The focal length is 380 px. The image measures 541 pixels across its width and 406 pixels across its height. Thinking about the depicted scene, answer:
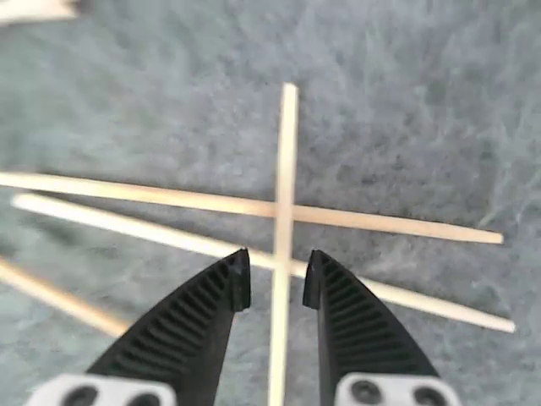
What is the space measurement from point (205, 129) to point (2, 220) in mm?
82

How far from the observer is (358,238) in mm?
145

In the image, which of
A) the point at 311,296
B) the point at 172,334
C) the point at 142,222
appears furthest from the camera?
the point at 142,222

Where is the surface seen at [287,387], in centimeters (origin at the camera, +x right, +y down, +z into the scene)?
(0.3, 7.6, 15.9)

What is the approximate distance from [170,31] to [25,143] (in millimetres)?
64

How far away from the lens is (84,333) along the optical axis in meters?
0.15

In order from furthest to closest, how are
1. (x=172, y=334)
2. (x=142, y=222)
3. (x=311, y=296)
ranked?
(x=142, y=222) → (x=311, y=296) → (x=172, y=334)

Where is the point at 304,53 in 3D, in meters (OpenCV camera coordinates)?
(0.008, -0.051, 0.131)

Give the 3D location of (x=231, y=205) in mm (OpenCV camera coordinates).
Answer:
(-18, 1, 140)

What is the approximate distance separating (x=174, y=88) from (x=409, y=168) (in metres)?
0.09

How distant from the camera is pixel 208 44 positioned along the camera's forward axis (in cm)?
12.9

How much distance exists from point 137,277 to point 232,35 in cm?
9.5

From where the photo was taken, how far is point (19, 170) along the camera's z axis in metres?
0.14

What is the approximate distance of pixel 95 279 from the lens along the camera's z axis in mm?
146

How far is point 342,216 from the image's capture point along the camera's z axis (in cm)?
14.2

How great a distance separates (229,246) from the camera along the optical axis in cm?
14.4

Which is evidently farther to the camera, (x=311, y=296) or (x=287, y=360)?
(x=287, y=360)

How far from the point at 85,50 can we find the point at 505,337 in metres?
0.19

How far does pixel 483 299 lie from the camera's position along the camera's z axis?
0.15 m

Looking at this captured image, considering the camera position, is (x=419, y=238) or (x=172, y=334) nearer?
(x=172, y=334)

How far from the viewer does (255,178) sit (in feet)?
0.46

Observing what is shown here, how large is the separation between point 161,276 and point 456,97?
0.13 m
